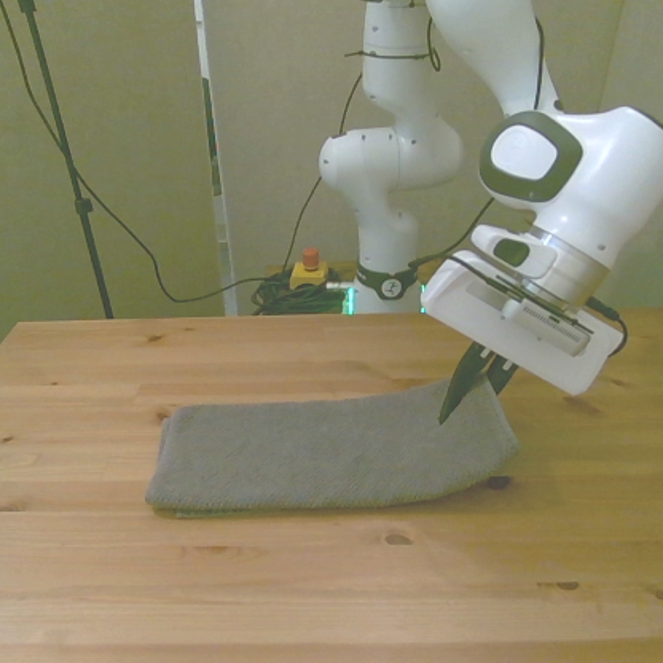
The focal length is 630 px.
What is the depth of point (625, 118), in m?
0.56
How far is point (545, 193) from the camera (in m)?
0.59
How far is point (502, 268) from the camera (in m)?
0.61
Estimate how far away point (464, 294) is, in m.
0.62
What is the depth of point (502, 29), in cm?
69.4
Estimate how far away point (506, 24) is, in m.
0.69
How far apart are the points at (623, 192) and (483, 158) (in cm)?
14.1
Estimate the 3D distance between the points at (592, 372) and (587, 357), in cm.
1.7
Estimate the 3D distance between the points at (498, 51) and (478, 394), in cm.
39.3
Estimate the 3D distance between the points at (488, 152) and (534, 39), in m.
0.19
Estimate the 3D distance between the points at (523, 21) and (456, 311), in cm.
34.2
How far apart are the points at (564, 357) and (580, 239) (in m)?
0.12
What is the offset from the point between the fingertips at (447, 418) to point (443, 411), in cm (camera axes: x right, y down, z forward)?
-0.6, -0.8, -0.8
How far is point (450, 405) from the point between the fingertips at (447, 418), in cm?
2.3
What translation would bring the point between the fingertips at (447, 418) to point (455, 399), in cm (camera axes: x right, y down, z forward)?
0.4, -2.2, -2.0
